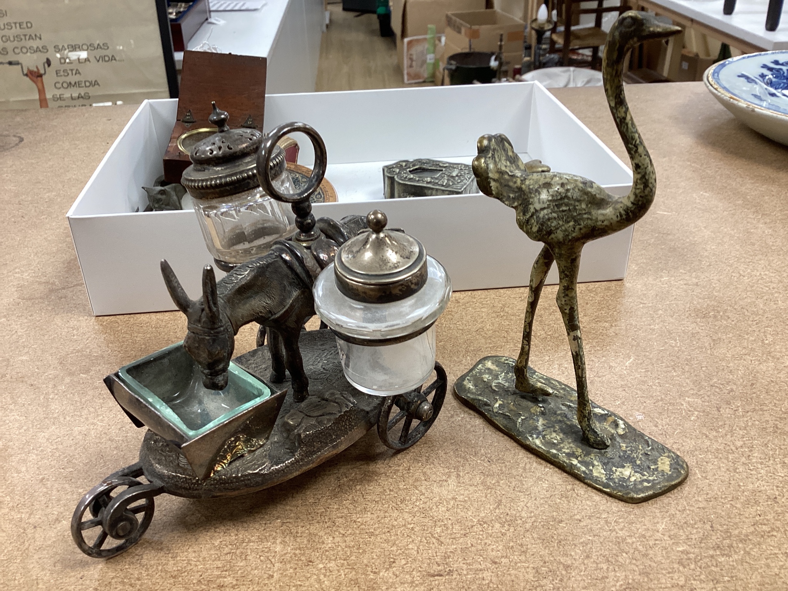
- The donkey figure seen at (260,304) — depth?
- 43.3 centimeters
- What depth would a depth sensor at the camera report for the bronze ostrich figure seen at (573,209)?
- 41.5 centimeters
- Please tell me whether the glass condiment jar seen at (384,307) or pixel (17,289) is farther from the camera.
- Pixel (17,289)
